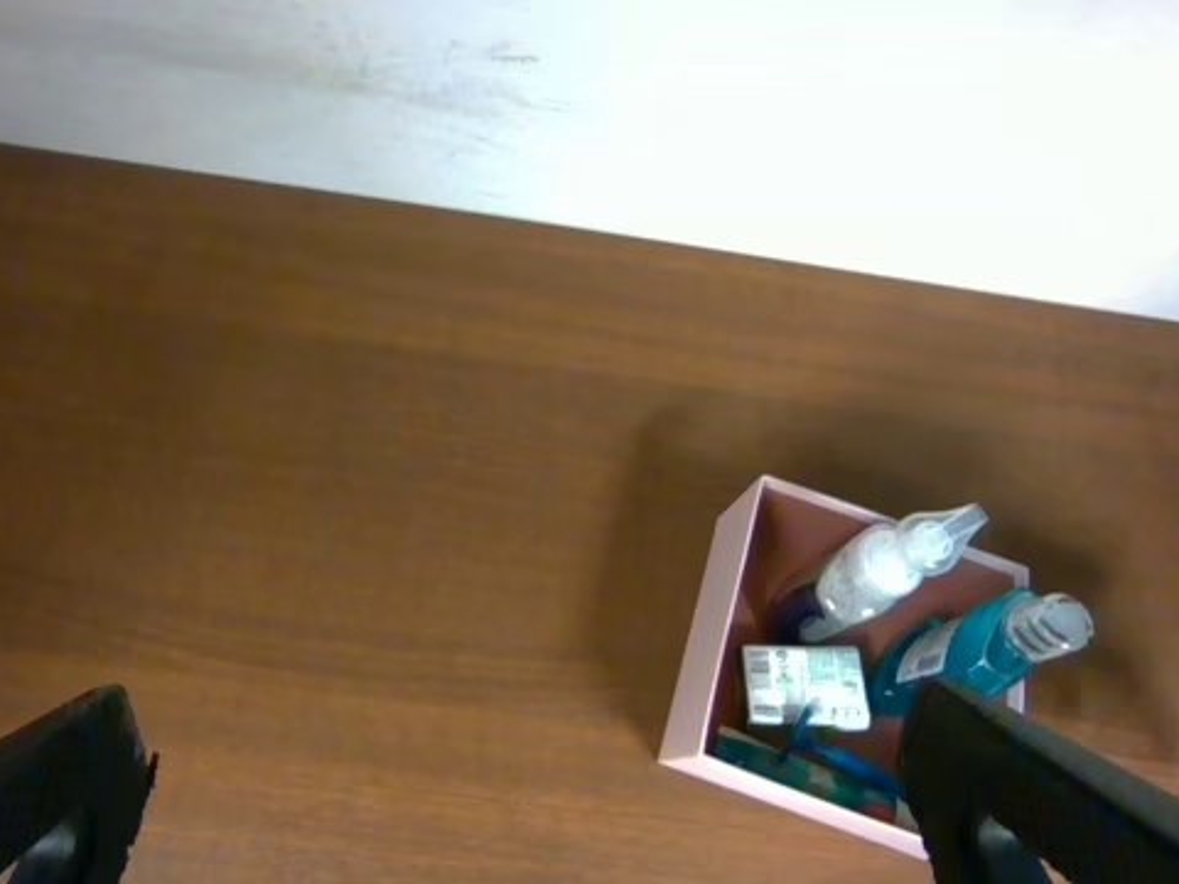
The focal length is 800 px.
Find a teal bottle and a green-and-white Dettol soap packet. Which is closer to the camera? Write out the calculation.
Teal bottle: at (981, 649), depth ≈ 47.4 cm
Green-and-white Dettol soap packet: at (794, 676), depth ≈ 55.3 cm
Comparison: 47.4 < 55.3
Closer to the camera: teal bottle
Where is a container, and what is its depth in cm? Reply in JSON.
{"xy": [789, 524], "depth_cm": 57.8}
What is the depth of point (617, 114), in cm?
61.7
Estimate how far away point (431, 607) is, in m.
0.575
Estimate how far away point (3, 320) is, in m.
0.633
